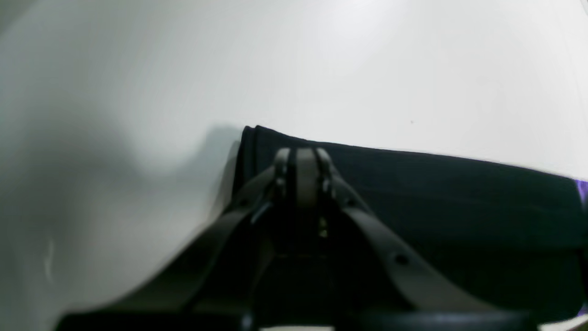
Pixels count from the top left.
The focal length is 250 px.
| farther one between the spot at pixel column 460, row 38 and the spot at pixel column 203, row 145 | the spot at pixel column 460, row 38 |
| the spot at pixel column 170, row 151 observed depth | 21.8cm |
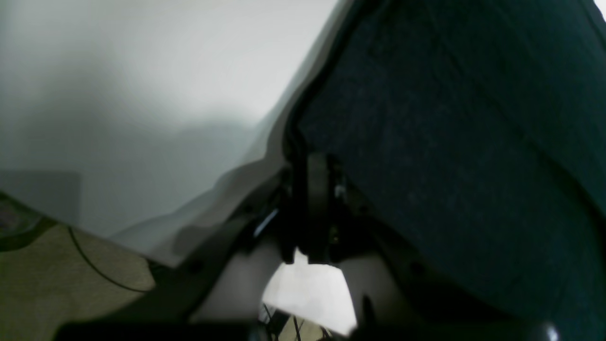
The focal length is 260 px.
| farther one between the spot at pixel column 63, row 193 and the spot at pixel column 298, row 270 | the spot at pixel column 298, row 270 |
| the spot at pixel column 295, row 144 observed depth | 11.4cm |
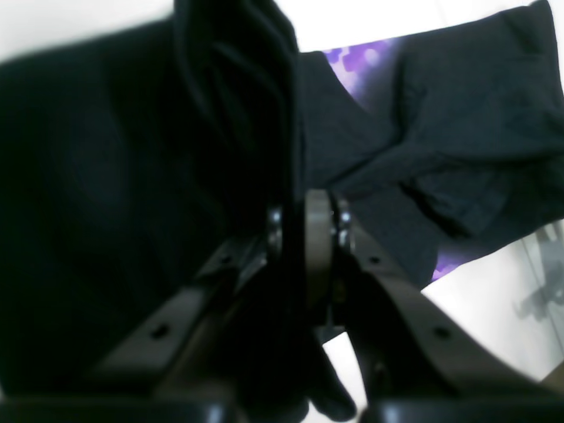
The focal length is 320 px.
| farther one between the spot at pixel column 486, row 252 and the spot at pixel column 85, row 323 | the spot at pixel column 486, row 252 |
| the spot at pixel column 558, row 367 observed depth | 26.0cm |
